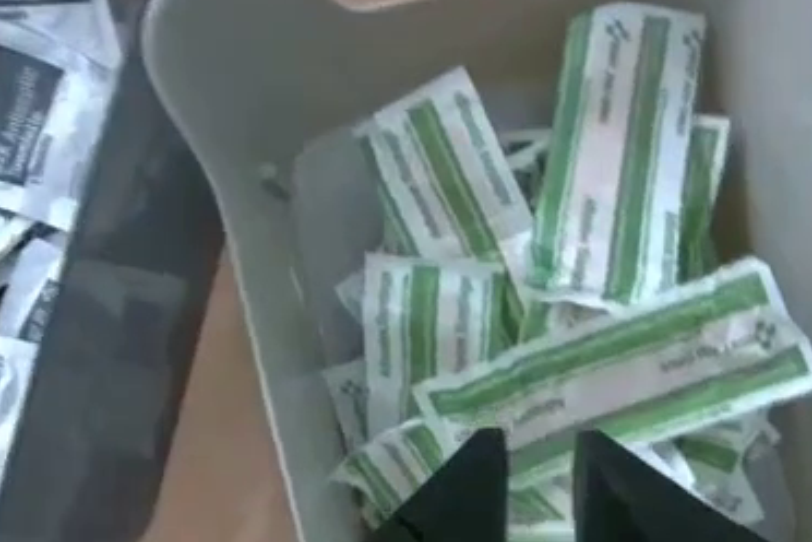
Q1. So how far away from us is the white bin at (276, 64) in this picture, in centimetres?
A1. The white bin at (276, 64) has a depth from the camera of 17.9 centimetres.

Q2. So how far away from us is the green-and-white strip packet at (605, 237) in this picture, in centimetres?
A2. The green-and-white strip packet at (605, 237) has a depth from the camera of 17.0 centimetres.

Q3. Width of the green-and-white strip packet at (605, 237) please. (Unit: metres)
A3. From the image, the width of the green-and-white strip packet at (605, 237) is estimated at 0.034 metres.

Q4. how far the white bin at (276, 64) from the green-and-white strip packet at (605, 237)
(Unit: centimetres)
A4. The real-world distance between the white bin at (276, 64) and the green-and-white strip packet at (605, 237) is approximately 9.4 centimetres.

